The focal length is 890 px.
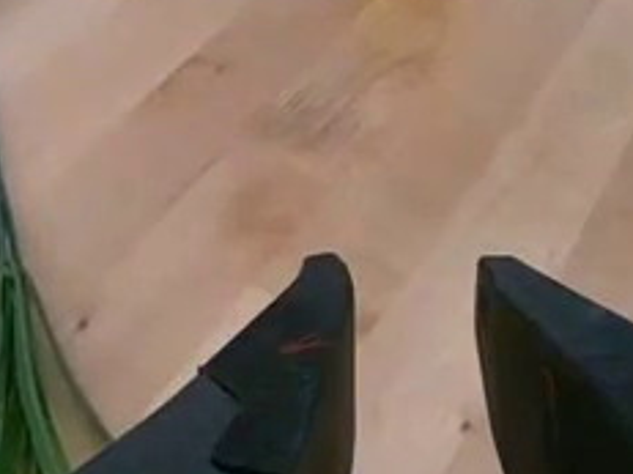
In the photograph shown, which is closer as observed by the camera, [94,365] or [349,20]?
[94,365]

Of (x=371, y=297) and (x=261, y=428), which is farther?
(x=371, y=297)

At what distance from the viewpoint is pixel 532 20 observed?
0.43 meters

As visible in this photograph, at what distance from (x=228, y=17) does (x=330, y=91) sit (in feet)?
0.23

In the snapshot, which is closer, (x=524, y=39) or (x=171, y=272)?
(x=171, y=272)

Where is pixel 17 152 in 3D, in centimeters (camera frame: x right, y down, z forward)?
(-12.4, -3.6, 36.7)

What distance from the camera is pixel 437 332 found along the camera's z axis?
327 mm

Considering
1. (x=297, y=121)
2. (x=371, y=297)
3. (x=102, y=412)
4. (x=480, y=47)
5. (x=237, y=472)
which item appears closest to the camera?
(x=237, y=472)

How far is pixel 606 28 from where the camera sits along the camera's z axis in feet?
1.42

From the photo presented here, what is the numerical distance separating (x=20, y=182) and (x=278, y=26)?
0.468 ft

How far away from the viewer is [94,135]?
37.4 cm

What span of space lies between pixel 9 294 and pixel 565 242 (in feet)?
0.69

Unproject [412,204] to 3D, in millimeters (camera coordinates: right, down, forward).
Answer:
(39, -14, 360)

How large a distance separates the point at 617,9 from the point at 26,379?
0.33m

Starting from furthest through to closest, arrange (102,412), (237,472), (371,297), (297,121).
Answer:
1. (297,121)
2. (371,297)
3. (102,412)
4. (237,472)

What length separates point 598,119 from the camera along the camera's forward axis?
395mm

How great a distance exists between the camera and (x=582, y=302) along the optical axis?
3.55 inches

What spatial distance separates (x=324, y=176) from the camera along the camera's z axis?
14.45 inches

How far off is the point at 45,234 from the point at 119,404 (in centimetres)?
7.9

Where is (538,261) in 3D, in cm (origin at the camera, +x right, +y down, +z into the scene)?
(8.6, 0.9, 34.7)

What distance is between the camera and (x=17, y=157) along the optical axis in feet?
1.20

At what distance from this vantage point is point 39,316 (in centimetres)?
32.2

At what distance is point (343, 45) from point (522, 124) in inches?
3.61
